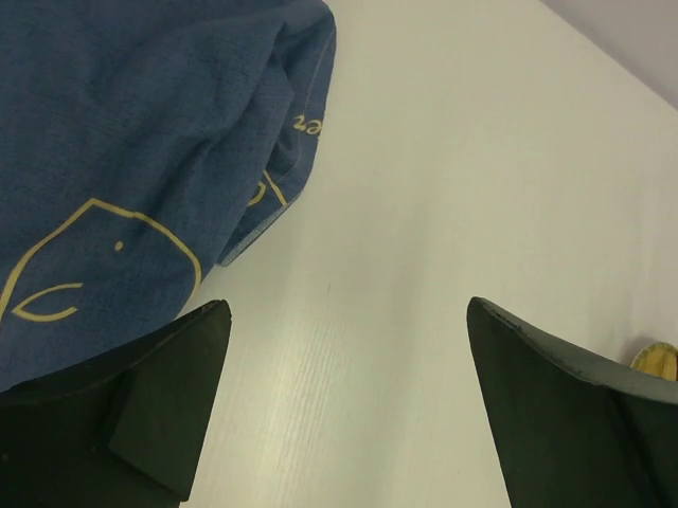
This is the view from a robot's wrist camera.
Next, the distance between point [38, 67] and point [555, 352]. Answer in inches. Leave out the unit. 12.3
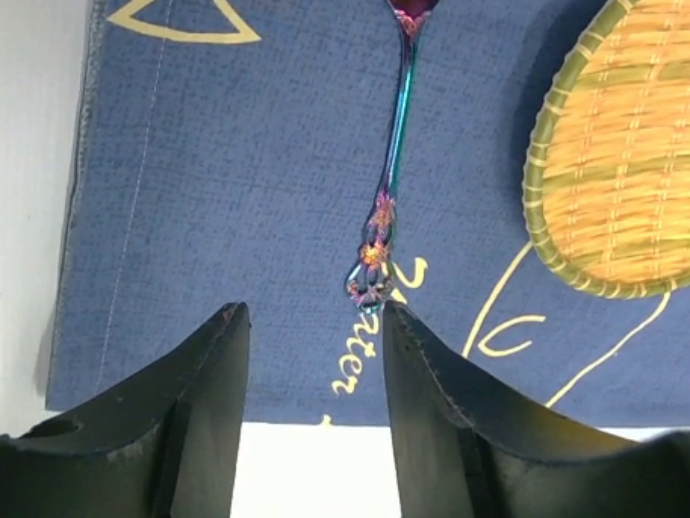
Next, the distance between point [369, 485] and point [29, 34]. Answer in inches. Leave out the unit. 12.5
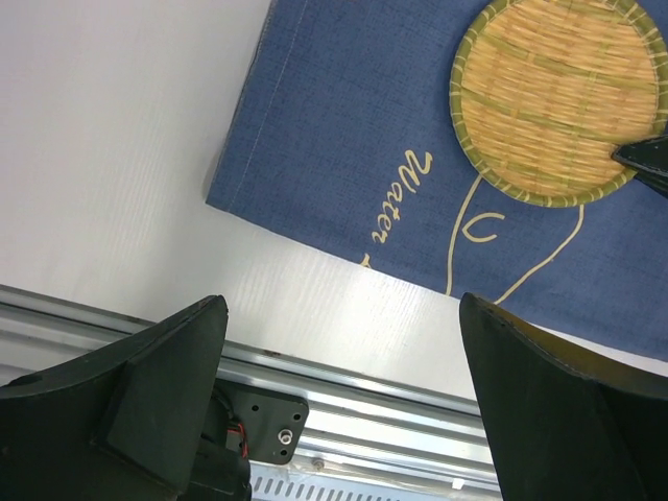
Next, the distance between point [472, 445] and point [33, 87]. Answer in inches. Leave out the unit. 20.0
